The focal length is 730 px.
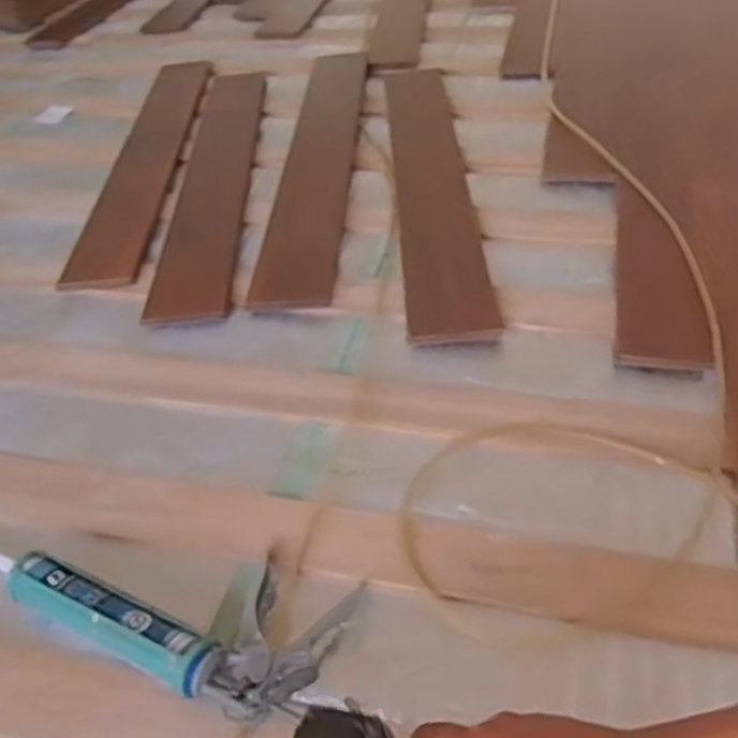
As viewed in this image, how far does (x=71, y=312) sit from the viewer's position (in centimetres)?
108.9

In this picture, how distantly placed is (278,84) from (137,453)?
107.8 centimetres

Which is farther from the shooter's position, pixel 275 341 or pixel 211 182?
pixel 211 182

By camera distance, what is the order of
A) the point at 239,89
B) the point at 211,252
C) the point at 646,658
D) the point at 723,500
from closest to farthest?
the point at 646,658, the point at 723,500, the point at 211,252, the point at 239,89

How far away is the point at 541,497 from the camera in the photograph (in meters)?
0.79

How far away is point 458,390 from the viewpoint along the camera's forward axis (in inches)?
36.38

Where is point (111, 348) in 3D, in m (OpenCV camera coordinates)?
(-0.360, -0.029, 1.018)

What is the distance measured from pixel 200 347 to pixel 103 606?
406mm

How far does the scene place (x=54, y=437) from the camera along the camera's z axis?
2.935 ft

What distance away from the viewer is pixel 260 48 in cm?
180.6

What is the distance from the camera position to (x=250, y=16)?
2026mm

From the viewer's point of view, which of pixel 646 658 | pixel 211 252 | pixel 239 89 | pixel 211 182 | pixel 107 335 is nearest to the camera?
pixel 646 658

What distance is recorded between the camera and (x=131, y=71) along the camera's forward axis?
70.94 inches

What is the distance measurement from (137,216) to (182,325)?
34.2cm

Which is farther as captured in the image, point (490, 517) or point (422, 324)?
point (422, 324)

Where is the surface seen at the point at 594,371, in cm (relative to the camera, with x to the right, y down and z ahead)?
(28.6, 0.3, 92.6)

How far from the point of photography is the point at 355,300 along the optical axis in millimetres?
1061

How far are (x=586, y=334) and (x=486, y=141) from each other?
567 millimetres

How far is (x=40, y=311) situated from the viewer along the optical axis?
109.4cm

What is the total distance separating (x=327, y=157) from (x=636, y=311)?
26.24 inches

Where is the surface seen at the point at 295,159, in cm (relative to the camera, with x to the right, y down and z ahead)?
(-13.8, -39.5, 137.4)

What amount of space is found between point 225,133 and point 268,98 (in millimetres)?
175
